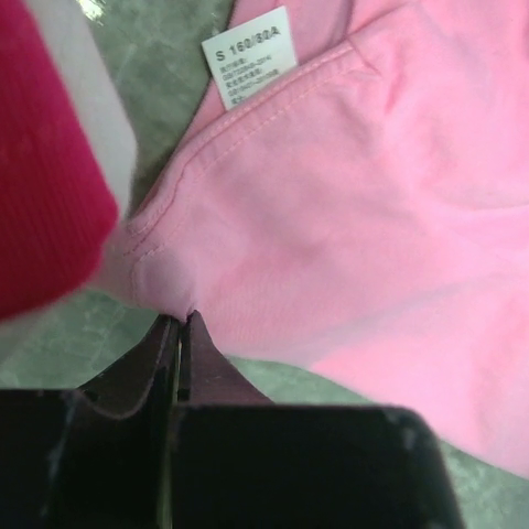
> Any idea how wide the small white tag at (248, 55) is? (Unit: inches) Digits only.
0.8
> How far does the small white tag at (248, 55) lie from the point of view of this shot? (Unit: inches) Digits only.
5.7
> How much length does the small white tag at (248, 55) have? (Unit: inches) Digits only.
1.2
